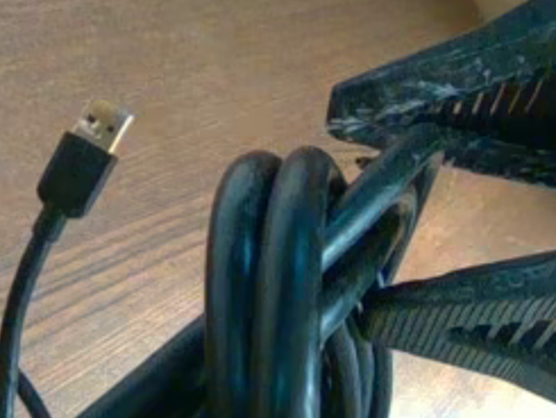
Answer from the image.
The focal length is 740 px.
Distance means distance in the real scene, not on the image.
direct distance pixel (341, 37)–pixel (119, 312):
36.5 cm
farther from lens, pixel (298, 341) or pixel (459, 289):
pixel (459, 289)
depth order pixel (119, 312) vs pixel (341, 37) - farther:
pixel (341, 37)
pixel (203, 39) depth (from camera):
52.9 cm
pixel (203, 39) to pixel (459, 289) straight line:
43.3 cm
front-most of pixel (302, 287), pixel (51, 378):
pixel (302, 287)
